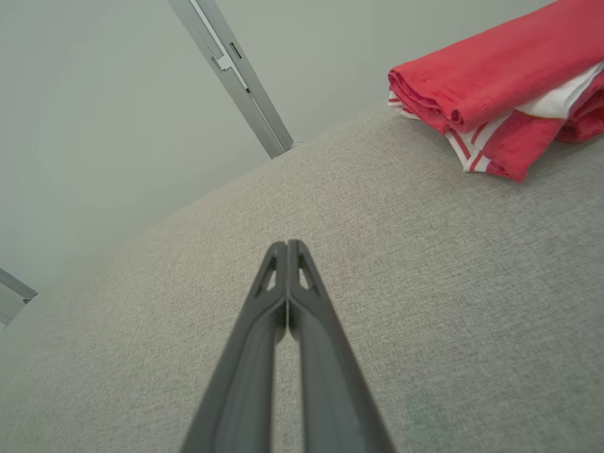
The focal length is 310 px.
Euclidean distance the folded red garment at pixel (515, 95) to the surface at (323, 319):
18.9 cm
Euclidean distance the surface at (550, 352) to the surface at (577, 191):
10.2 cm
Euclidean distance the surface at (480, 253) to the surface at (512, 369):
6.6 cm
Euclidean distance the surface at (236, 267) to the surface at (155, 87):
58.5 cm
depth order the folded red garment at pixel (515, 95) vs the surface at (512, 369) - farther:
the folded red garment at pixel (515, 95)
nearest pick (the surface at (236, 267), the surface at (577, 191)):
the surface at (577, 191)
